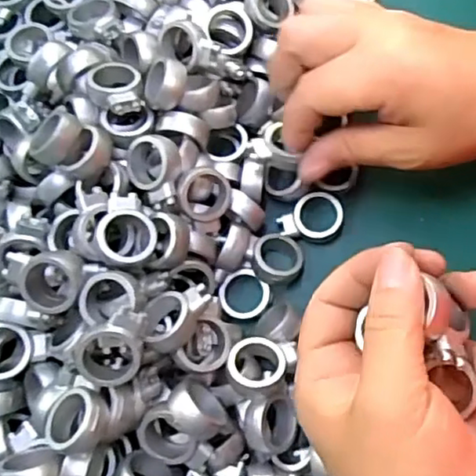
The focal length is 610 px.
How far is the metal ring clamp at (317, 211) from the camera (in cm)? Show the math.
Edges: (275, 221), (344, 221)
Actual span ≈ 3.6 cm
Span in pixels = 344 − 275 = 69 px
Depth = focal length × actual span / span in pixels = 610 × 3.6 / 69 = 31.8 cm
